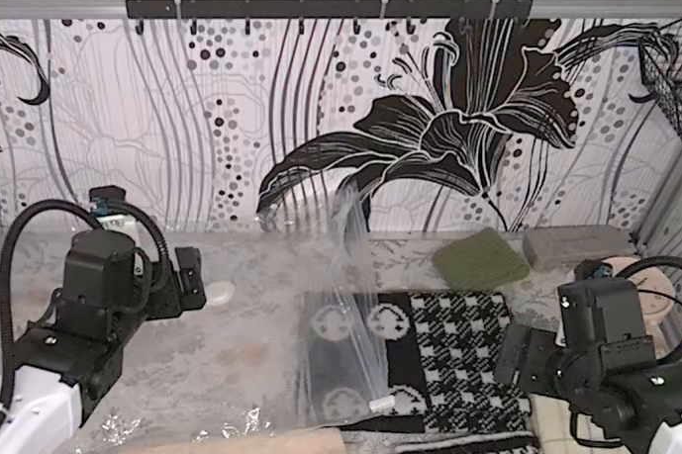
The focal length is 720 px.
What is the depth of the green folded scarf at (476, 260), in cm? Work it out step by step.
Edges: (433, 267), (520, 253)
Actual span ≈ 14.5 cm
Span in pixels = √((520 − 433)² + (267 − 253)²) = 88 px
Depth = focal length × actual span / span in pixels = 720 × 14.5 / 88 = 118.6 cm
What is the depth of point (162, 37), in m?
1.00
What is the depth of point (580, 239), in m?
1.19
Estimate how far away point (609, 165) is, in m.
1.18
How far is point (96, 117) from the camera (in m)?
1.10
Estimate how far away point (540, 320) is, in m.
1.12
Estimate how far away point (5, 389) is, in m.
0.55
